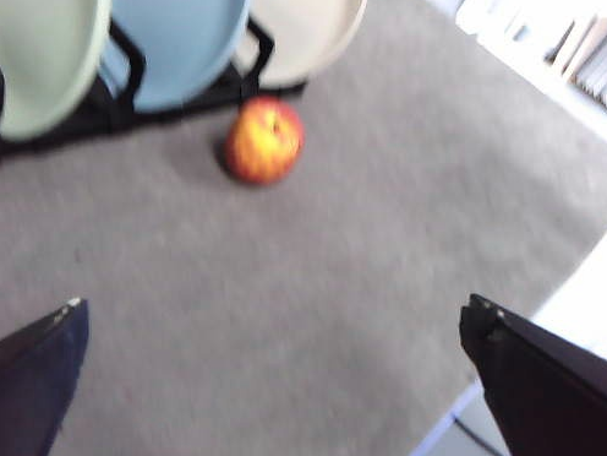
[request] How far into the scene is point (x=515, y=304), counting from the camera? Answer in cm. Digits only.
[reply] 56.8
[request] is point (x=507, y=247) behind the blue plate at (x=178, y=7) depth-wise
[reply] Yes.
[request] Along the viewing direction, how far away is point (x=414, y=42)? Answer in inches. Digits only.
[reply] 35.0
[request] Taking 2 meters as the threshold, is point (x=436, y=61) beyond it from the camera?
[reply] No.
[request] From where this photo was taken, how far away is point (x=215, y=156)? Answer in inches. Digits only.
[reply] 21.0
